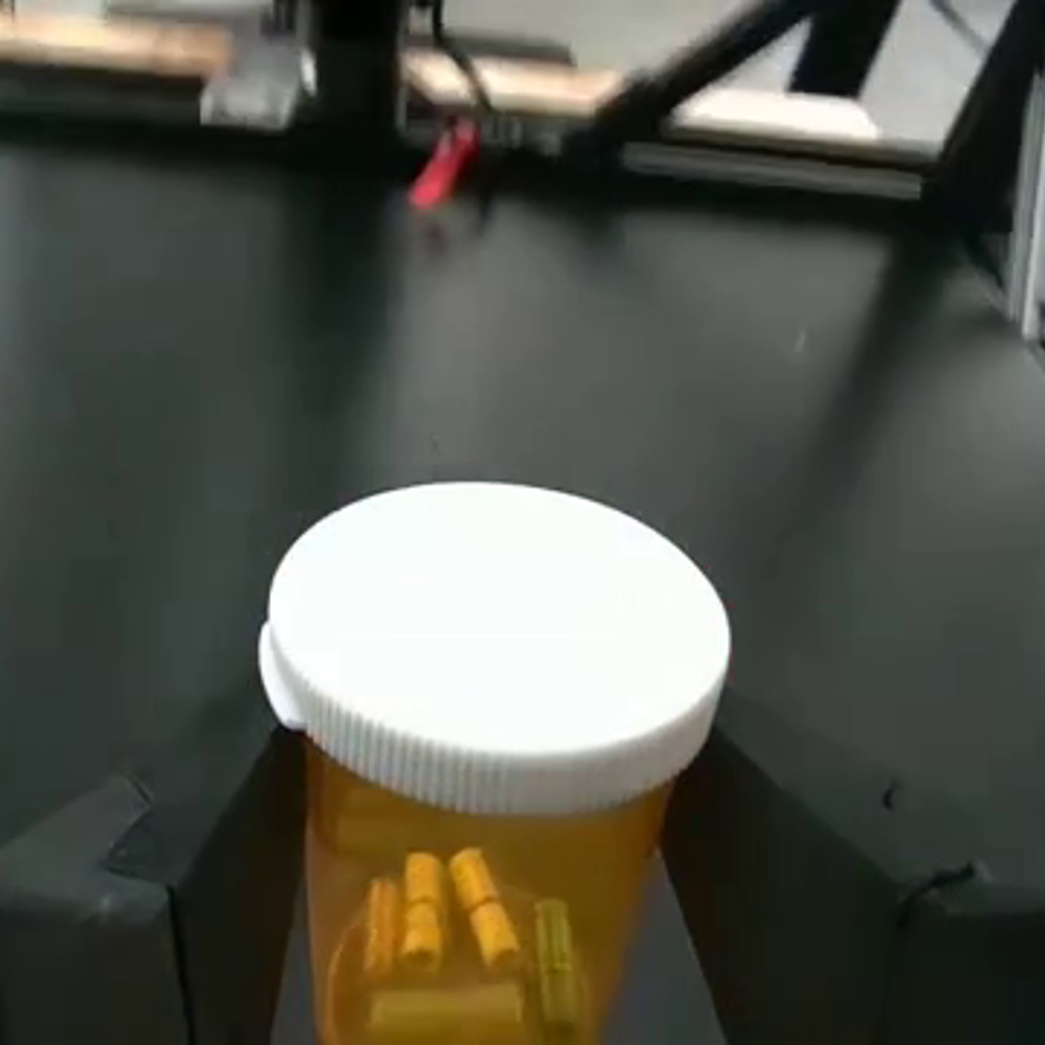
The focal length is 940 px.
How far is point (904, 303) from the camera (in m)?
0.488
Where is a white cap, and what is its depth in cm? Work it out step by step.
Location: (492, 648)
Edge pixels: (270, 604), (717, 693)
Apparent size = √((717 − 270)² + (693 − 604)²) = 456 px
True size ≈ 4.1 cm
Depth = focal length × true size ÷ apparent size = 940 × 4.1 ÷ 456 = 8.5 cm
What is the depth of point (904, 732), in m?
0.302
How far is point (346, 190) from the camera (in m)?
0.523
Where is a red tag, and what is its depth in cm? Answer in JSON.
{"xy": [433, 187], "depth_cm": 52.5}
